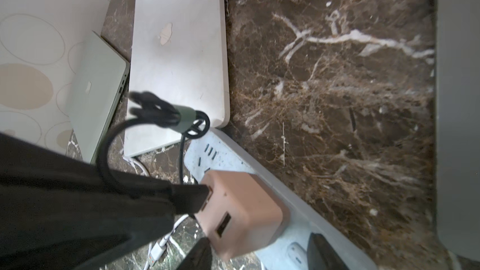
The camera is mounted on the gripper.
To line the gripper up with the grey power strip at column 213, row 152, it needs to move 4.2 cm to the left.
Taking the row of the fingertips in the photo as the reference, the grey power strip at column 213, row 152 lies above it.
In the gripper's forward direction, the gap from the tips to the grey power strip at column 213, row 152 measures 8.1 cm.
